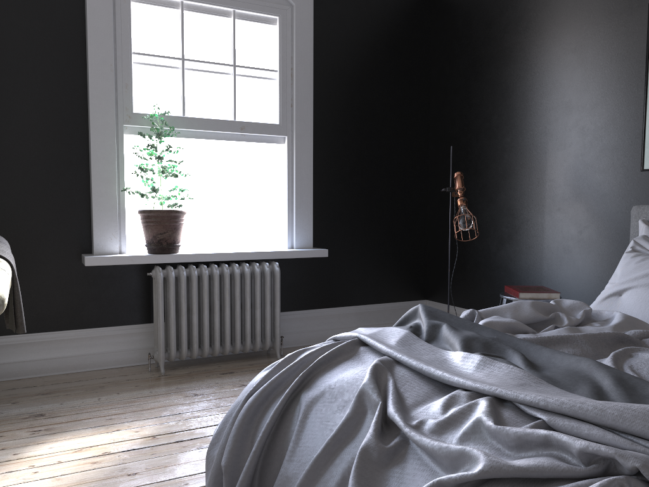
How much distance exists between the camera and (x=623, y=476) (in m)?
1.17

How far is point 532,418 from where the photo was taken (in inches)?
62.4

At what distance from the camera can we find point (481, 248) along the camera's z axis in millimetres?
5139

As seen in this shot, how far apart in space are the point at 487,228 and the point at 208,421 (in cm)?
302

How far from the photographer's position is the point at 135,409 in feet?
11.6

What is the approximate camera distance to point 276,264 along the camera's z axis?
4705 mm

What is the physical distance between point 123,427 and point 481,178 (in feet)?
11.8

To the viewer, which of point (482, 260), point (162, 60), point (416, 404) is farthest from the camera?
point (482, 260)

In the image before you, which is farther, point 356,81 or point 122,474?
point 356,81

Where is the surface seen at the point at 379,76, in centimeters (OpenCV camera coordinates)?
(53, -172, 544)

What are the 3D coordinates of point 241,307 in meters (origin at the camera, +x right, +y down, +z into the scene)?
(-0.70, 0.45, 4.74)

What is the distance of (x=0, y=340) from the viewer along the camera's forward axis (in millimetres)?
4109

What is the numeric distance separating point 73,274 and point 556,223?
3.76 meters

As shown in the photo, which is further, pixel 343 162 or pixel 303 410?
pixel 343 162

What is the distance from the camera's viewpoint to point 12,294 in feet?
9.81

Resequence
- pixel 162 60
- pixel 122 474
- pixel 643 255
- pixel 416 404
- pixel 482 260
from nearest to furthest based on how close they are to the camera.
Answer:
pixel 416 404 → pixel 122 474 → pixel 643 255 → pixel 162 60 → pixel 482 260

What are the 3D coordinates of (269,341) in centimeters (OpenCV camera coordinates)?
(-46, 72, 468)

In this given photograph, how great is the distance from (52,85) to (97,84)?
13.1 inches

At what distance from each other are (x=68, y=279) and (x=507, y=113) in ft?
12.6

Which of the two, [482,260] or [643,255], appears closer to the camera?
[643,255]

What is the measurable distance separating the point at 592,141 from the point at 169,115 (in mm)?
3209

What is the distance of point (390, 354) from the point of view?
2170 mm

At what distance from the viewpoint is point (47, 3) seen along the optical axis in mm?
4104
